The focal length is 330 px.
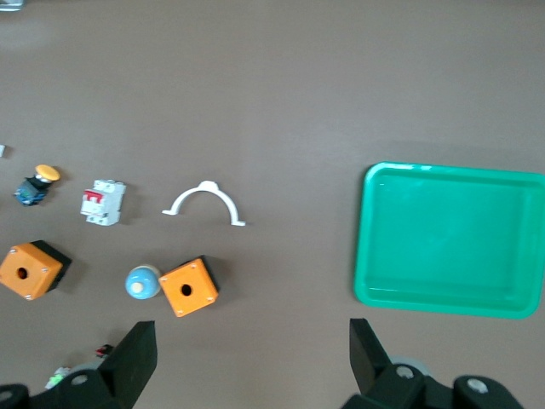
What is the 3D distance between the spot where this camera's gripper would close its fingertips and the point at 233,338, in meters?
0.526

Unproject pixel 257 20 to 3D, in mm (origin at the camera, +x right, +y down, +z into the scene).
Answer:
(-31, -337, 594)

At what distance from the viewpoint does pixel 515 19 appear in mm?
576

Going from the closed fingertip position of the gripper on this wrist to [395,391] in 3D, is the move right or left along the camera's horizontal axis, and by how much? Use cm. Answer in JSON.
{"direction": "right", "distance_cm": 4.6}

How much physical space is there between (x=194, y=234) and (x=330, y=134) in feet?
1.044

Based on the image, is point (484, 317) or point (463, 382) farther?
point (484, 317)

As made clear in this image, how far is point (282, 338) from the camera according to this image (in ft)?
2.102

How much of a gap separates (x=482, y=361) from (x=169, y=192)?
682 mm

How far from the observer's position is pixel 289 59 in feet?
1.959

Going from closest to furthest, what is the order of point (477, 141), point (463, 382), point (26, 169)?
point (463, 382) → point (477, 141) → point (26, 169)

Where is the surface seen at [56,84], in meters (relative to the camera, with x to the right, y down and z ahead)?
(-0.413, -0.229, 0.618)

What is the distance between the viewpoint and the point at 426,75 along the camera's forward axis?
1.935ft

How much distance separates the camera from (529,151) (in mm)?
593

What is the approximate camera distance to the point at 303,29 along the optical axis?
592mm

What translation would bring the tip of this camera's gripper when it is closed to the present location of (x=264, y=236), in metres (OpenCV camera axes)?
(-0.008, -0.002, 0.462)

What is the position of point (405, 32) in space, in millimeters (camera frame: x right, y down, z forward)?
(235, -310, 585)

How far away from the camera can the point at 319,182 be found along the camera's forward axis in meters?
0.613

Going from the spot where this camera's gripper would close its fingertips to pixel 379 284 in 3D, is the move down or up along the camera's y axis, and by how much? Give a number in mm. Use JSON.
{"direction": "down", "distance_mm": 89}

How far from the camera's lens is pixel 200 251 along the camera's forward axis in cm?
63.3

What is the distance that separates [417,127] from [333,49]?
208mm

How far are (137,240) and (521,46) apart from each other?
2.583 ft

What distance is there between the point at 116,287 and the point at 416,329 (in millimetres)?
590

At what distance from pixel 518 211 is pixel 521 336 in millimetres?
239

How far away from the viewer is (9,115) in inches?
24.66

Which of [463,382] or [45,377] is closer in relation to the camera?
[463,382]

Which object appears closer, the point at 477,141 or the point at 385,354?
the point at 385,354

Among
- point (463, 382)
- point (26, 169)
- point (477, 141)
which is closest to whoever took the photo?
point (463, 382)
